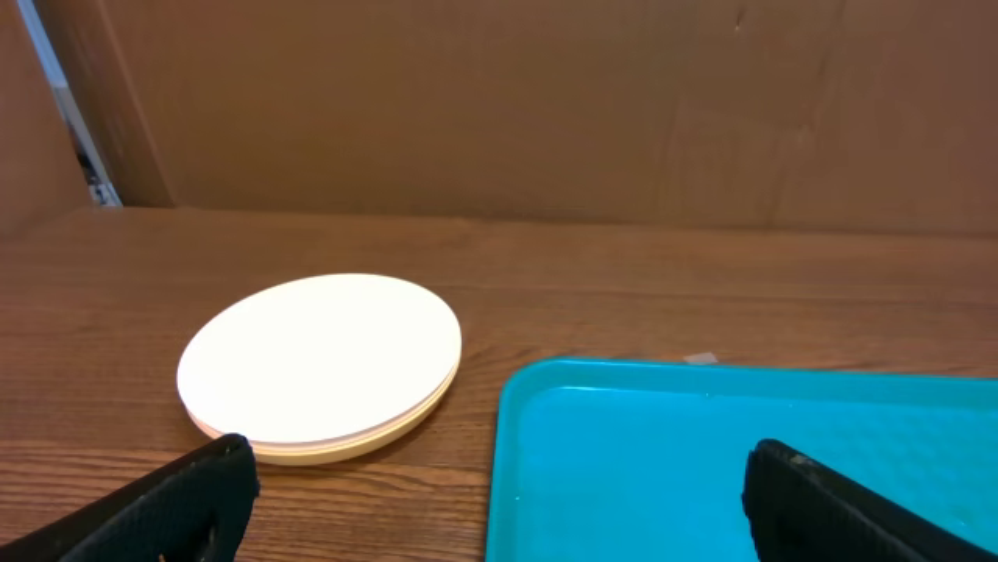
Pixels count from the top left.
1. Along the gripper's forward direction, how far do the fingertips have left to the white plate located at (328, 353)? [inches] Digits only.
9.6
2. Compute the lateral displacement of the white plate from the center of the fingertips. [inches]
5.1 left
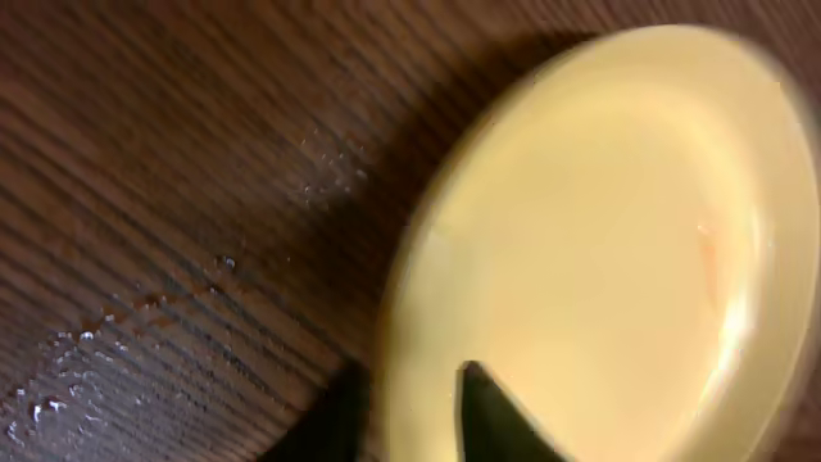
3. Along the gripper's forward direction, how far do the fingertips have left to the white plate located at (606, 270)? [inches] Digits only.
2.6
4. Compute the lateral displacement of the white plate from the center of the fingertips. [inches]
2.9 right
